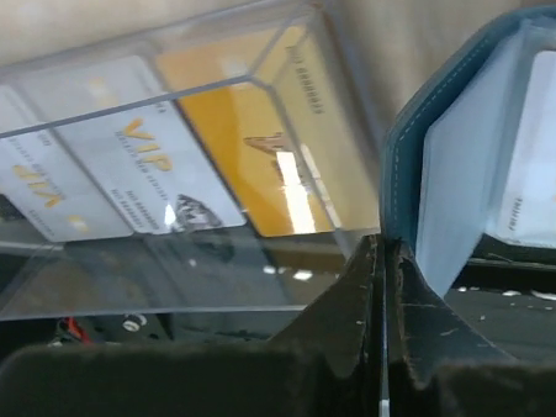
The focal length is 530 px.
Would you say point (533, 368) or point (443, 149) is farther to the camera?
point (443, 149)

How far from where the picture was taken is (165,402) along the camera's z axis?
0.110ft

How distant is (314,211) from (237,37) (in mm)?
75

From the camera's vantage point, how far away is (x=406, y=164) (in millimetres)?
122

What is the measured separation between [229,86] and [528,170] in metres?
0.11

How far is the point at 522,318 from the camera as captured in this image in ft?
0.85

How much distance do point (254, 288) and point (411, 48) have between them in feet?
0.49

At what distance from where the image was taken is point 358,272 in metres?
0.11

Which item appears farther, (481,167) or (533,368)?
(481,167)

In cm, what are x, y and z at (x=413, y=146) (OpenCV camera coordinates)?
(3.2, -1.5, 12.1)

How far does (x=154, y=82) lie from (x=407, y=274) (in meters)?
0.14

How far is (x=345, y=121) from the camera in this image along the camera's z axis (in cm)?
18.0

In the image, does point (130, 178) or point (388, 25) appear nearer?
point (388, 25)

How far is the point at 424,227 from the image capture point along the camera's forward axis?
13.8cm

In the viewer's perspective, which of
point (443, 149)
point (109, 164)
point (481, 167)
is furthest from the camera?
point (109, 164)

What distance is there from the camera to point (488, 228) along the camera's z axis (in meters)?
0.20

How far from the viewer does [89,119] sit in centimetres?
23.3

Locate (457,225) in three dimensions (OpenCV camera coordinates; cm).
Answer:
(5.6, 0.5, 16.1)

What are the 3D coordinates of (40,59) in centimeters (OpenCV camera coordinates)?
(-9.5, -6.1, 23.6)

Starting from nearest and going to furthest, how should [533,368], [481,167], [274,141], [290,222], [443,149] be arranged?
[533,368] → [443,149] → [481,167] → [274,141] → [290,222]

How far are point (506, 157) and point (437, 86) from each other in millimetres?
66

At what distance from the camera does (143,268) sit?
29.9 centimetres

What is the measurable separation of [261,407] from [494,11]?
16.5cm
